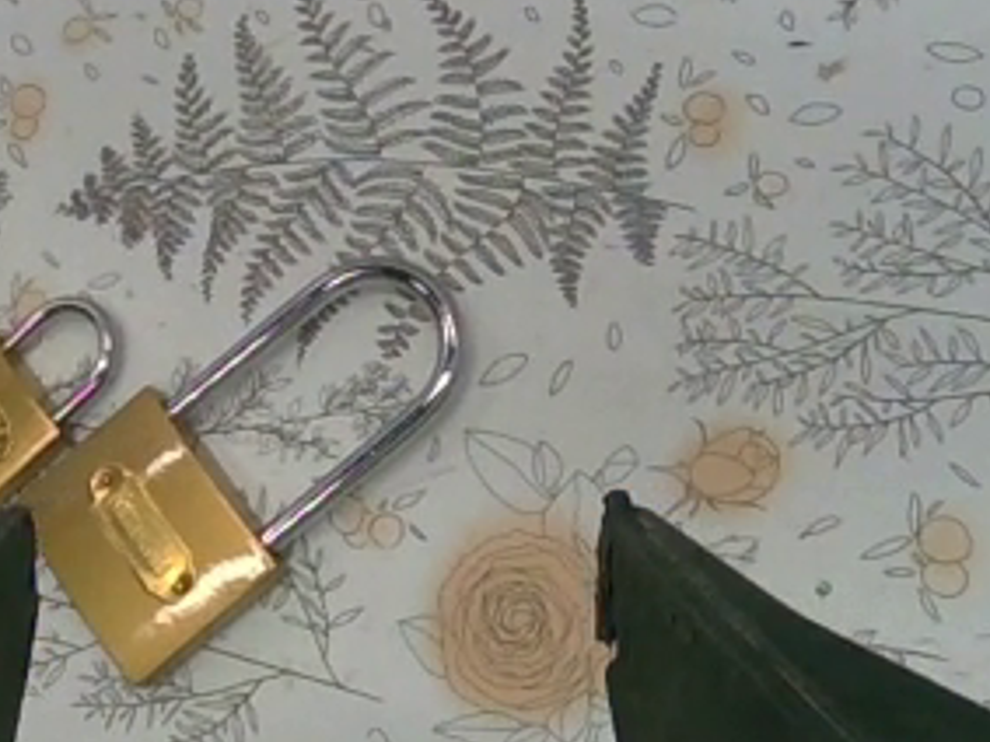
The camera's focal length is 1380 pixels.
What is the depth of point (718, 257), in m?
0.308
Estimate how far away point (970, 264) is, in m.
0.290
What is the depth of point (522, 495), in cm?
31.0
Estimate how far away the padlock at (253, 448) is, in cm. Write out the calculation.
True size ~ 11.3 cm
Opposite edges: (71, 597), (443, 295)
Size in the image = sqrt((443 - 71)**2 + (597 - 295)**2) = 479 px
Distance = focal length * true size / size in the image = 1380 * 11.3 / 479 = 32.6 cm
